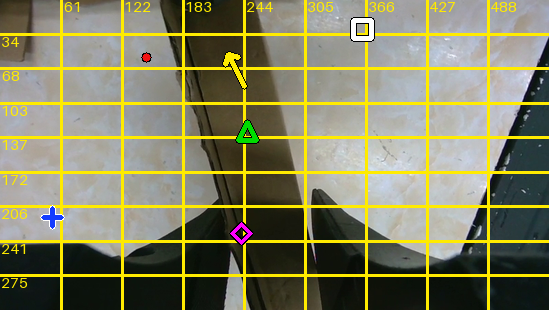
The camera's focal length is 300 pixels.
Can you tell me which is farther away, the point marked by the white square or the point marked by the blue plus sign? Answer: the point marked by the blue plus sign
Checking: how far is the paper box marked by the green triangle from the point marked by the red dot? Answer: approximately 17.7 cm
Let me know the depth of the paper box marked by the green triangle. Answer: approximately 11.7 cm
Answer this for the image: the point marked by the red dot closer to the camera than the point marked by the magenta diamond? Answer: no
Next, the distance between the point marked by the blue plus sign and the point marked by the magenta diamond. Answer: approximately 25.0 cm
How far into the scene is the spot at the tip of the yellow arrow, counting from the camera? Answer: approximately 10.9 cm
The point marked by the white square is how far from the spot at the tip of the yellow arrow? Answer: approximately 16.6 cm
